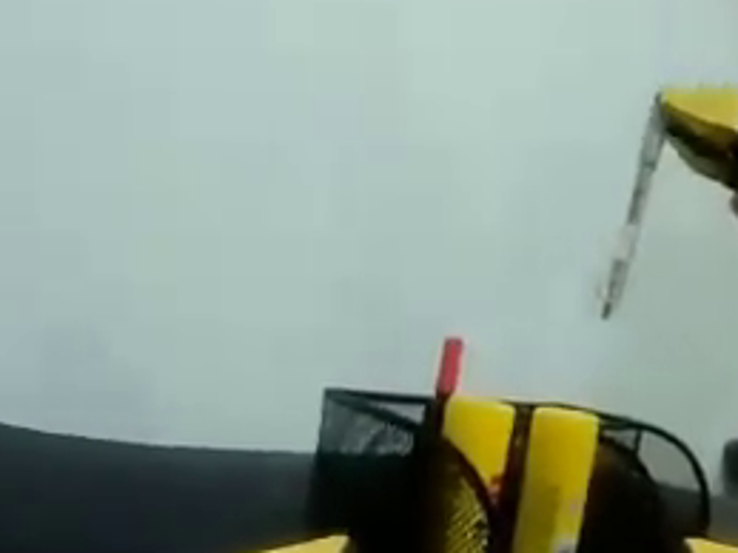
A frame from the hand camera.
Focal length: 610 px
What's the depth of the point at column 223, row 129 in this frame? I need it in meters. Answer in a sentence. The camera is separated from the point at column 223, row 129 by 0.516 meters.
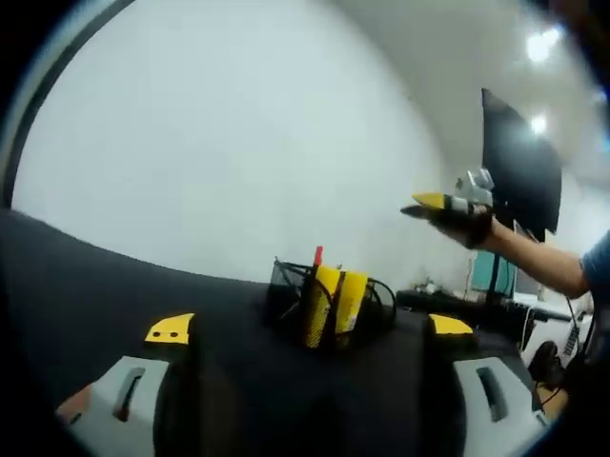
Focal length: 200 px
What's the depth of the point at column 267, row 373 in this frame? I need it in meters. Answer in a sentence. The camera is separated from the point at column 267, row 373 by 0.149 meters.
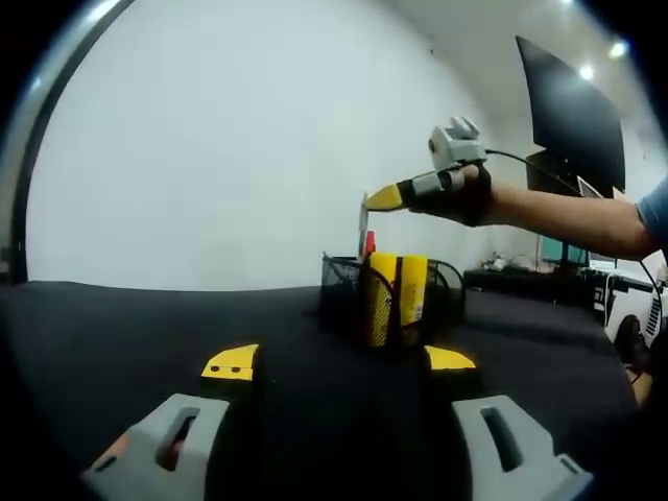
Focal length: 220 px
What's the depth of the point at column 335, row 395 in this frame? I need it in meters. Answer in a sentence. The camera is separated from the point at column 335, row 395 by 0.146 meters.
